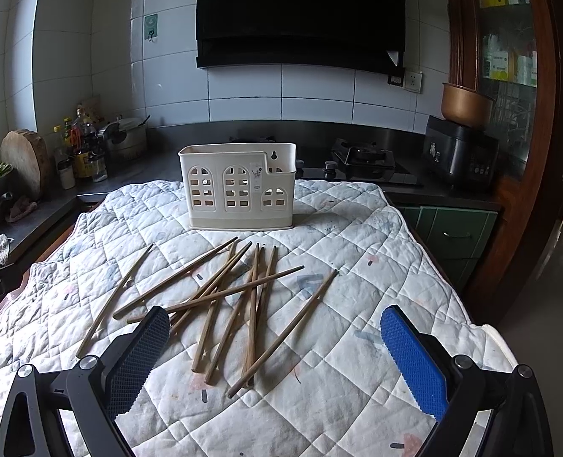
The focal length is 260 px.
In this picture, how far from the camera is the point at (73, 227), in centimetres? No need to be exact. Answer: 48
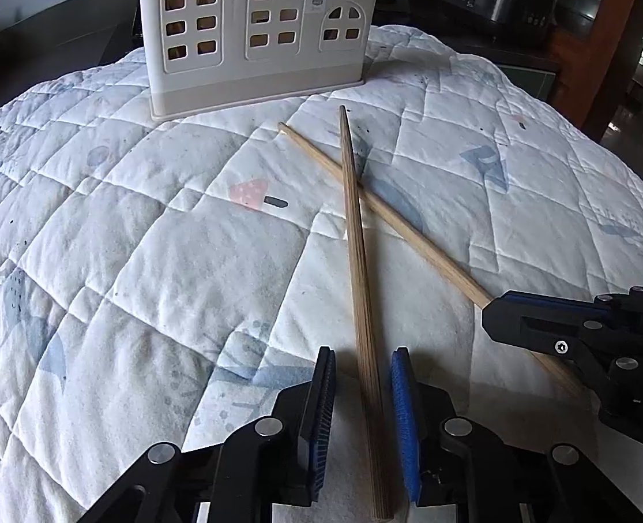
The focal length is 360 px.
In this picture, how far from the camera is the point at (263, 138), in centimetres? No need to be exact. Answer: 23
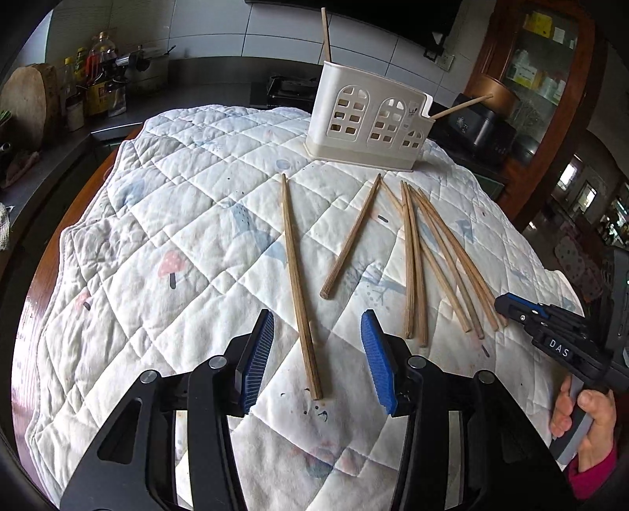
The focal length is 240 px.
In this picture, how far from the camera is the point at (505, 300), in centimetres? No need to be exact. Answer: 19
